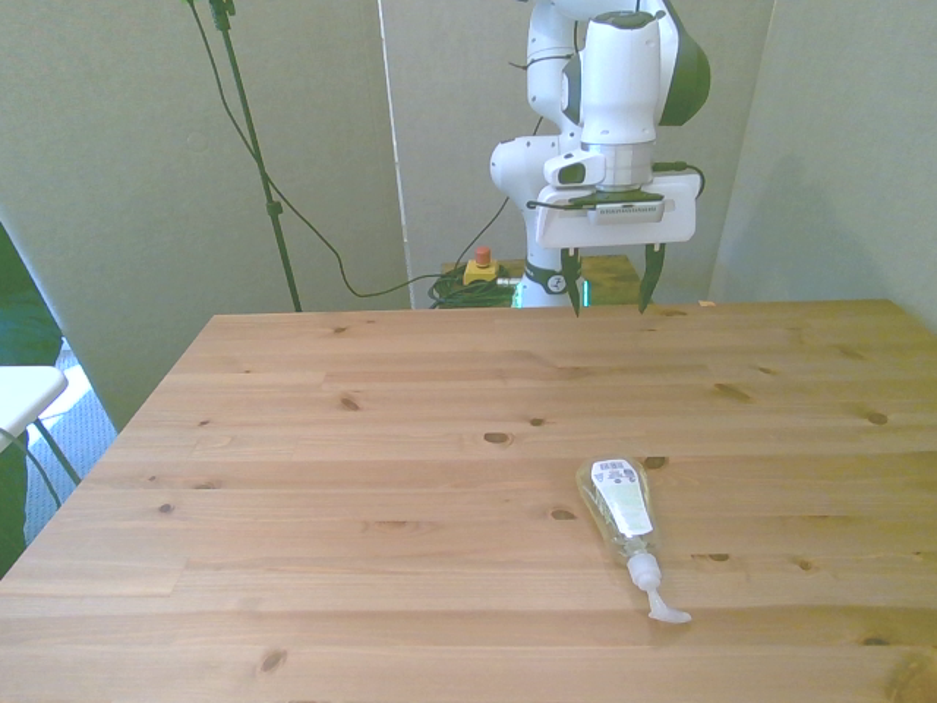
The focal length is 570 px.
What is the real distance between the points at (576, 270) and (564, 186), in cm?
11.5
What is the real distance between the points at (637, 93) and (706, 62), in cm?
15.2
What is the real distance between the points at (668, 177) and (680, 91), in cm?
10.4
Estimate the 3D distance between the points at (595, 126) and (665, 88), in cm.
11.9
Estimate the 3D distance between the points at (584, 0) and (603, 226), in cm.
34.7
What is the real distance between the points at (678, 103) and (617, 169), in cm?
13.7
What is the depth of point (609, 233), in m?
0.714
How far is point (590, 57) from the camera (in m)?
0.626
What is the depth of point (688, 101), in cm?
69.8
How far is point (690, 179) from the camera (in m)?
0.695
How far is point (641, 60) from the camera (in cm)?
60.4
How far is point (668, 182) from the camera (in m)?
0.686
